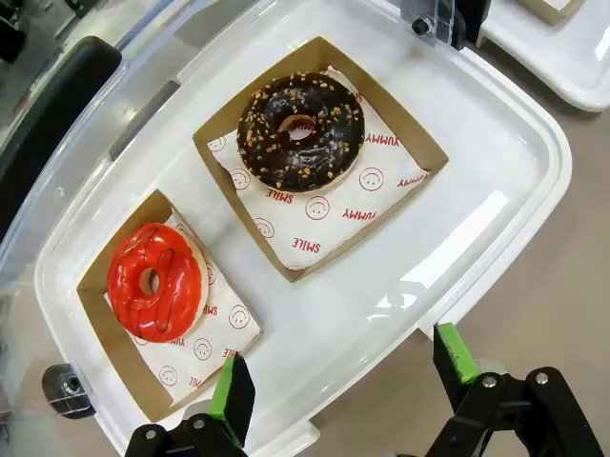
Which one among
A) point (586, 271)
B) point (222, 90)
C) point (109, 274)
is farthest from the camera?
point (222, 90)

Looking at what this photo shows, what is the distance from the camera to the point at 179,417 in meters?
0.25

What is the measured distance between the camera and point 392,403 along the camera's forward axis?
0.737 ft

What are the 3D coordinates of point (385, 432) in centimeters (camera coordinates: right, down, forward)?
(6.1, 14.9, 22.2)

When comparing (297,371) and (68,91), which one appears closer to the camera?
(68,91)

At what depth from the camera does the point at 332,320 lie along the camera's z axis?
9.29 inches

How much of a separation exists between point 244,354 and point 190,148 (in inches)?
6.86

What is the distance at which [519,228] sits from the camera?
0.20 meters

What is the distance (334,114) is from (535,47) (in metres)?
0.19

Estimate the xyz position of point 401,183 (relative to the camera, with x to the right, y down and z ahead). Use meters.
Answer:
(0.068, -0.034, 0.230)

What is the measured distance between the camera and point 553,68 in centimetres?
20.8

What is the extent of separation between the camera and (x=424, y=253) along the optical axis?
0.745 feet

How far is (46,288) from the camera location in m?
0.29

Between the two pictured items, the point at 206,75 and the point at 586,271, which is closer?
the point at 586,271

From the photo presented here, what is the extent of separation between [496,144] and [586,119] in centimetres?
10.7

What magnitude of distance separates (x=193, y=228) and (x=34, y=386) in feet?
1.05

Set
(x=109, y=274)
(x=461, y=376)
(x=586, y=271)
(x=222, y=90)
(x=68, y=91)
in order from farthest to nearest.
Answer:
(x=222, y=90) → (x=109, y=274) → (x=586, y=271) → (x=461, y=376) → (x=68, y=91)

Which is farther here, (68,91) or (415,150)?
(415,150)

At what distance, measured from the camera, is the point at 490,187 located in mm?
220

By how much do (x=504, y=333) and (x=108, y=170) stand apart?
1.217ft

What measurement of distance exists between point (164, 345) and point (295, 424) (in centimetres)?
12.6

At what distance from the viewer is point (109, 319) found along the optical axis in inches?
10.57

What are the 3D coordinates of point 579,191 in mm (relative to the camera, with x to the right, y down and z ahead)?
(217, -32, 210)
